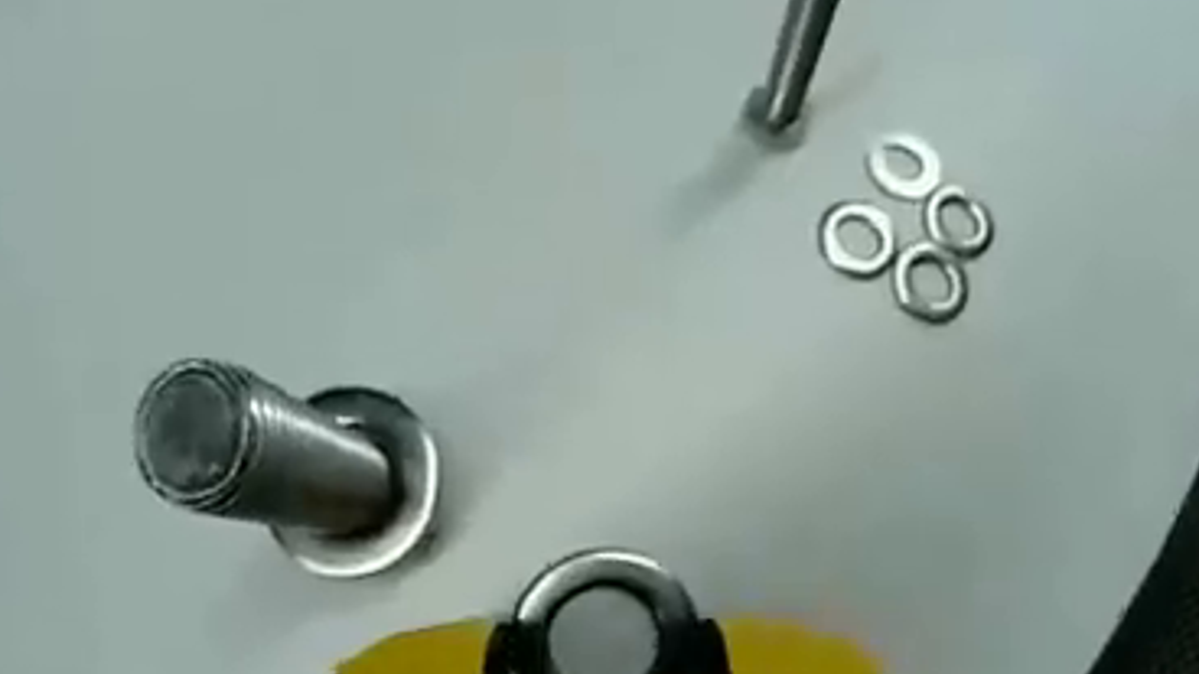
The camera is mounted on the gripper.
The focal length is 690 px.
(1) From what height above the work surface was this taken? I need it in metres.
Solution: 0.138 meters
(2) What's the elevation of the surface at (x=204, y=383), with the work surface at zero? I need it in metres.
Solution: 0.067 meters
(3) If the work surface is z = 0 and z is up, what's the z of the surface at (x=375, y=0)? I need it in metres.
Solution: 0.000 meters
